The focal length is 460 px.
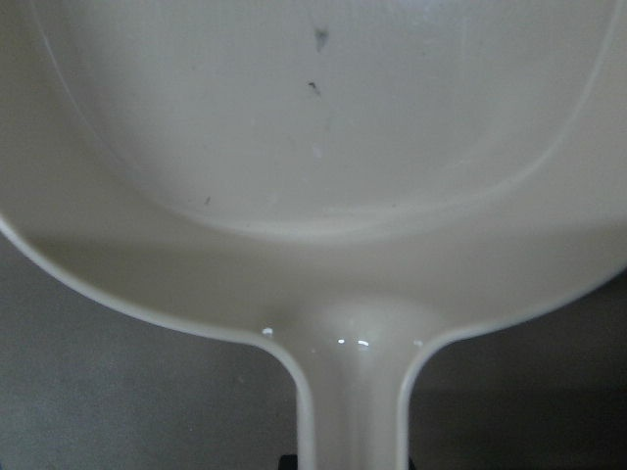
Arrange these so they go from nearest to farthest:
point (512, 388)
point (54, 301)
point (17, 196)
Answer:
point (17, 196) < point (54, 301) < point (512, 388)

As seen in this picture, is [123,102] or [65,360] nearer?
[123,102]

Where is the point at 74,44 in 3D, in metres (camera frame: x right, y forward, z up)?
(-0.086, 0.164, 0.070)

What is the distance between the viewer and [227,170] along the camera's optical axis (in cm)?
17.8

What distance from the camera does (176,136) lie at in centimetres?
17.4

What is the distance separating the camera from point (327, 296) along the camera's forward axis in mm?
160

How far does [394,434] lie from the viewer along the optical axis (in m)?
0.146

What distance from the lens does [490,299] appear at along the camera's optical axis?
148mm

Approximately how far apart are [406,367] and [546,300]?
0.048 m

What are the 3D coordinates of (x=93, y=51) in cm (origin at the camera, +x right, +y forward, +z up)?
(-8.0, 16.5, 6.8)

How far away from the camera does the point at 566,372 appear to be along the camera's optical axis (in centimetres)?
22.7

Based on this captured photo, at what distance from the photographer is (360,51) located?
0.548ft

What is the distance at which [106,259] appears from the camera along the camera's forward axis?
0.143m

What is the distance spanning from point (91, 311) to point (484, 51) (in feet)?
0.646

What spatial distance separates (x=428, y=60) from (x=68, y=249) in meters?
0.139

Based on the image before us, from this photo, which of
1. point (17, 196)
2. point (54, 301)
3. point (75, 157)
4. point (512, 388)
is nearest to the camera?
point (17, 196)

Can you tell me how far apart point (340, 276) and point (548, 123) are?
10.0 centimetres

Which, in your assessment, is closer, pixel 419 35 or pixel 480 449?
pixel 419 35

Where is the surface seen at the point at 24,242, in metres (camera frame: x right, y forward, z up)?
(-0.082, 0.129, -0.001)

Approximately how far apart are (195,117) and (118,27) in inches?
1.58

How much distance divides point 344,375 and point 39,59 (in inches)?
6.03

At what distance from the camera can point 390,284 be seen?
162mm

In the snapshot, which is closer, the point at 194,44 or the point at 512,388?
the point at 194,44
